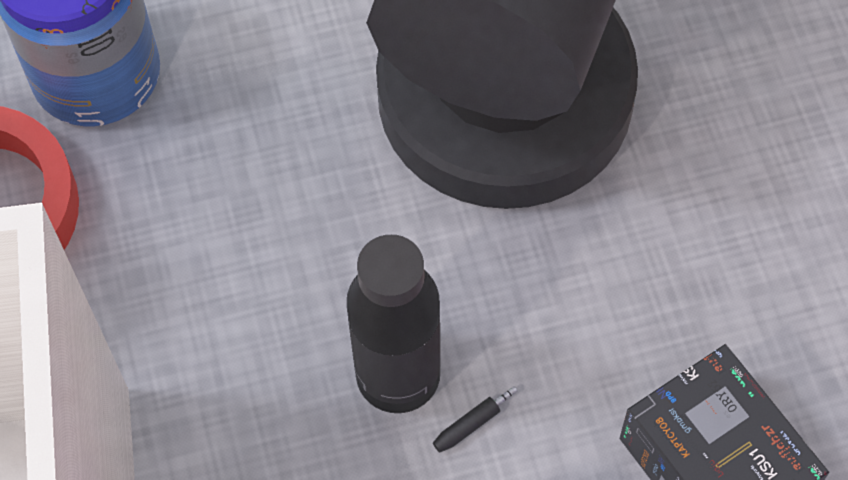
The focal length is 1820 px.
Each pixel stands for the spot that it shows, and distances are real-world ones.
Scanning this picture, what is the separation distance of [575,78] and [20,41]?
0.289m

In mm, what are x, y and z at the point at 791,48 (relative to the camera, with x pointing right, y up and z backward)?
(205, 107, -1013)

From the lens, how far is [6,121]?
97.2 centimetres

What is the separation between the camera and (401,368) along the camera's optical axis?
86.8cm

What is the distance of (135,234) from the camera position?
3.183 ft

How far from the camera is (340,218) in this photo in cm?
97.3

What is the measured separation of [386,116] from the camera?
0.965 metres

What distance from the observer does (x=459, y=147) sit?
950 millimetres

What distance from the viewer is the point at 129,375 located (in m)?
0.937

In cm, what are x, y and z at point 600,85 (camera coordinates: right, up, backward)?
(9.4, 8.2, -96.5)

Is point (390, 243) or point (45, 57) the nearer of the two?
point (390, 243)

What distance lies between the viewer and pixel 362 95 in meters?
1.004

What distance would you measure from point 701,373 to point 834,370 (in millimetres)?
91

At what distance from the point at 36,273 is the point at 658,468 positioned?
0.330 meters

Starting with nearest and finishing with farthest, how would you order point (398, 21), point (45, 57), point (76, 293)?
point (76, 293) < point (398, 21) < point (45, 57)

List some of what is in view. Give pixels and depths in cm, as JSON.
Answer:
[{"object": "plug", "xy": [471, 421], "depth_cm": 91.4}]

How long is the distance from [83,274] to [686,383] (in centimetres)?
32.1
